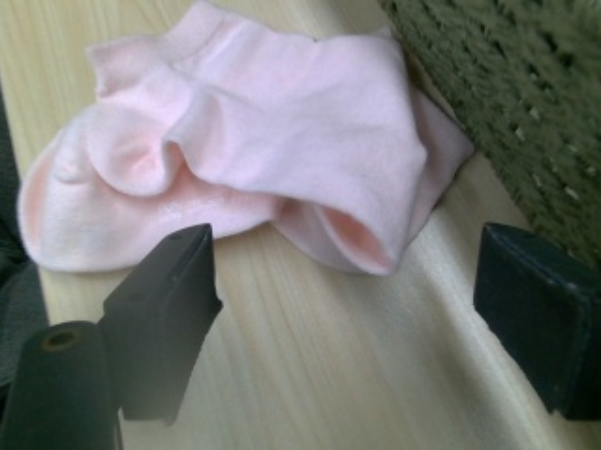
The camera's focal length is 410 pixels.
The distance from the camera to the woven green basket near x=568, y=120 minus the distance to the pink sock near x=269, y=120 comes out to -5.5 centimetres.
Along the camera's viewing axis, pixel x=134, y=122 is 16.6 centimetres out.
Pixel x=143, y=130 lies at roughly 16.6 centimetres from the camera.
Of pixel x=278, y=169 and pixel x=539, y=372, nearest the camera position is pixel x=539, y=372.
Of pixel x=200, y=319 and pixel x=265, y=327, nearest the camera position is pixel x=200, y=319.
